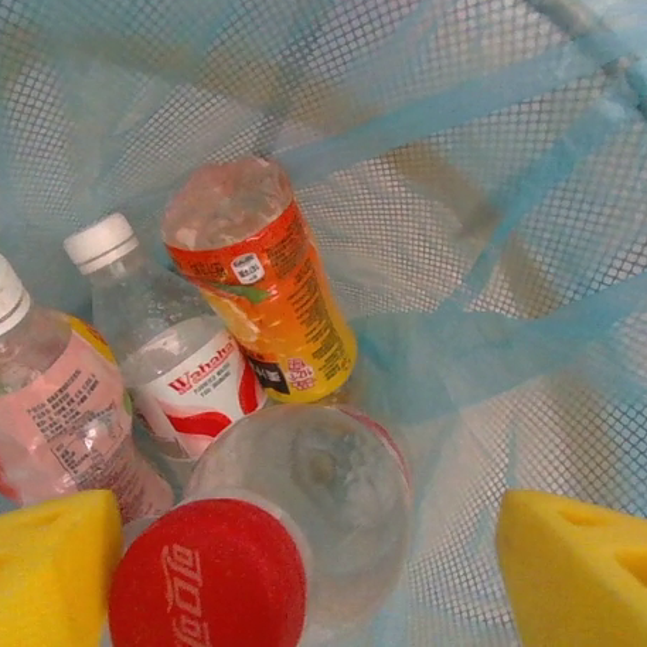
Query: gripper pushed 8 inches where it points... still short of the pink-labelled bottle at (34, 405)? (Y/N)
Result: N
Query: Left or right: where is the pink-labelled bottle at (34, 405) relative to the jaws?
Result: Left
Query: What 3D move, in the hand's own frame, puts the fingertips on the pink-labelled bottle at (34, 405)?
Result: Left: 3.9 inches, down: 1.9 inches, forward: 3.9 inches
